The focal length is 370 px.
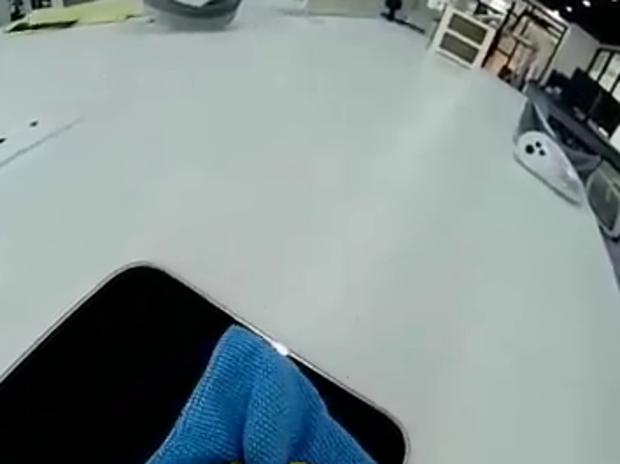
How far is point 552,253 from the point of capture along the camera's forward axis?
1.109ft

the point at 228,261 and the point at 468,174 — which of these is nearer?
the point at 228,261

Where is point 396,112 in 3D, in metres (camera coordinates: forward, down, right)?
(0.447, -0.153, 0.112)

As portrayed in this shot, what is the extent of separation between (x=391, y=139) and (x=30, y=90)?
15.11 inches

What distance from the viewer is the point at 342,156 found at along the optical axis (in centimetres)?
31.3

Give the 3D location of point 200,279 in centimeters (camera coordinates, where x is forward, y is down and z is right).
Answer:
(18.0, 2.3, -5.5)

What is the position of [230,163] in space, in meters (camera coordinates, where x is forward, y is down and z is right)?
(0.260, -0.050, -0.056)

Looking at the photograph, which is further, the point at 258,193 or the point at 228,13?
the point at 228,13

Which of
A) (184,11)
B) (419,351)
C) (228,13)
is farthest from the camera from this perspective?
(228,13)

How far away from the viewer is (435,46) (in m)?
1.114

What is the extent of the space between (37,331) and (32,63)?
1.369 ft

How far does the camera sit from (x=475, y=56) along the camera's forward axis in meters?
1.080

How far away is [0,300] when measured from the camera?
133 millimetres

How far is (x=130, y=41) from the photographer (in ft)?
1.451

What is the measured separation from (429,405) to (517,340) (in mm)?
103

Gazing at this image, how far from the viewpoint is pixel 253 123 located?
31.4 cm

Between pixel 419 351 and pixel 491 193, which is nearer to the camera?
pixel 419 351

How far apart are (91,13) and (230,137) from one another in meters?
0.577

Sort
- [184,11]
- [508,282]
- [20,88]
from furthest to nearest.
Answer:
[184,11] > [20,88] > [508,282]

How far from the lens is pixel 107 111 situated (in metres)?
0.279

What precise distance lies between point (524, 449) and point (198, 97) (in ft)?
1.253

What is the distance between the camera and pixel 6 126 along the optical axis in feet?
0.772

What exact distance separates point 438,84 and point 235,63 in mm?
449
